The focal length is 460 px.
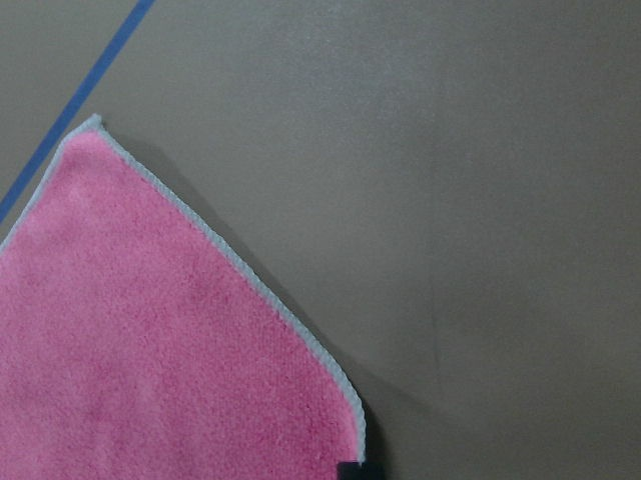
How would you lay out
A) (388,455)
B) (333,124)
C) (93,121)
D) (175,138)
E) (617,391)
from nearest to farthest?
(617,391), (388,455), (333,124), (175,138), (93,121)

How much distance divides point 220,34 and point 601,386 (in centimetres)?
22.9

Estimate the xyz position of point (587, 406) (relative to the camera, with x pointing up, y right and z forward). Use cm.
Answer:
(-5.9, 9.3, 16.1)

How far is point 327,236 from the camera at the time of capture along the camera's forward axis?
0.203 metres

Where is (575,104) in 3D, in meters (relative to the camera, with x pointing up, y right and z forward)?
(0.051, 0.096, 0.174)

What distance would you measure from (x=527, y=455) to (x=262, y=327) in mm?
114

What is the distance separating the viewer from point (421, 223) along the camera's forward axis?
0.621ft

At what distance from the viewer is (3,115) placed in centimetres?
29.0

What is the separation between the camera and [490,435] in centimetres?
17.1

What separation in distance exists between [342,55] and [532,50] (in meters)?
0.080

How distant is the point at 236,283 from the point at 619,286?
151mm

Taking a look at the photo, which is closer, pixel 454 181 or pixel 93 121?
pixel 454 181

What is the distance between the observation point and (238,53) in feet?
0.760

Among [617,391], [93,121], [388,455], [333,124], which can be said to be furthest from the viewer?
[93,121]

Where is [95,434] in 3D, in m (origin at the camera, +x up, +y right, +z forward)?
(-0.097, -0.111, 0.228)

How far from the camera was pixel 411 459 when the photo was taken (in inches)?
7.05

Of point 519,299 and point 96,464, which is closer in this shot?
point 519,299

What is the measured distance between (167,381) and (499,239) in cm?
16.0

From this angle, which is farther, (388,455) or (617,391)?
(388,455)

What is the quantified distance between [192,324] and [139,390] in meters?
0.043

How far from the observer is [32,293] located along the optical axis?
0.255m

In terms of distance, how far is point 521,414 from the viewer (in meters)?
0.168

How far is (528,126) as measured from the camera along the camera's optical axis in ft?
0.586
